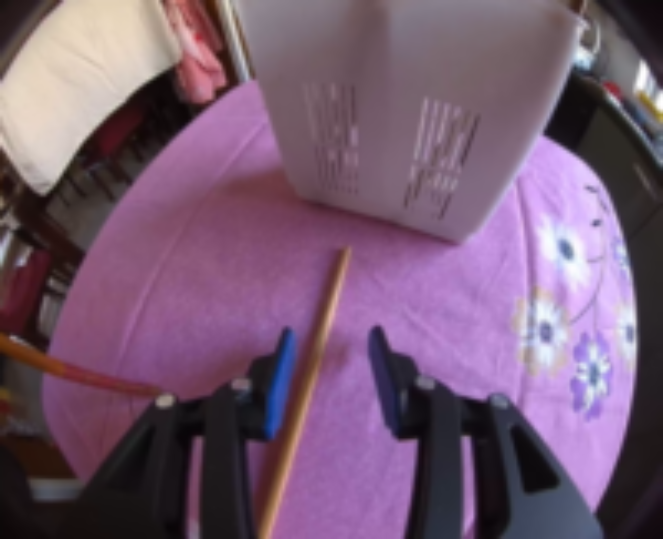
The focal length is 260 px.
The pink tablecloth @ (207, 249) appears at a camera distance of 17.4 centimeters.
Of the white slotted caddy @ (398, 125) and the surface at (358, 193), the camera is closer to the white slotted caddy @ (398, 125).
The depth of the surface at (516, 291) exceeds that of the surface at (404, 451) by 3.0 centimeters.
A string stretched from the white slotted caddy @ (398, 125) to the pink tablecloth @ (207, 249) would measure 15.1 centimeters.
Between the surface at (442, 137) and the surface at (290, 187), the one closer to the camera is the surface at (442, 137).
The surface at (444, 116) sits 8.2 centimeters from the camera.
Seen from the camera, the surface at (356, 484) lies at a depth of 10.2 centimeters.
